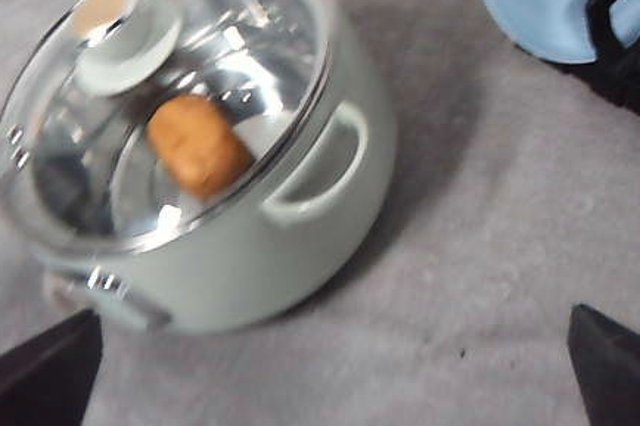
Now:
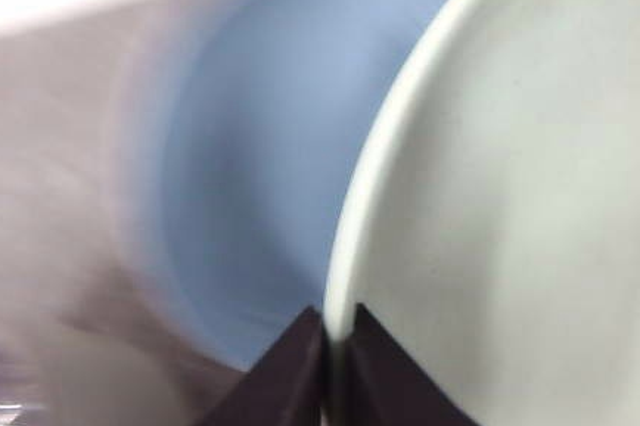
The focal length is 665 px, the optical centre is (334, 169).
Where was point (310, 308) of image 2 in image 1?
on the gripper
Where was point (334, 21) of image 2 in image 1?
out of view
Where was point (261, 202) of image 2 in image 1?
out of view
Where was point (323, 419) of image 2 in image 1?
on the gripper
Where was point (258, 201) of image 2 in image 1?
out of view
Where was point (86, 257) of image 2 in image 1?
out of view
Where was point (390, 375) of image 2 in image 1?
on the gripper
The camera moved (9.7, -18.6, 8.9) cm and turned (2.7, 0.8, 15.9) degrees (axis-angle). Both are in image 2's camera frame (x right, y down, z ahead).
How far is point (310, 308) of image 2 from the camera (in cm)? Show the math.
In image 1: it moves with the camera, so can't triangulate
Estimated depth ≈ 12.5 cm
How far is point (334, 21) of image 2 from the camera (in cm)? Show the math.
In image 1: out of view, so can't triangulate
Estimated depth ≈ 30.9 cm
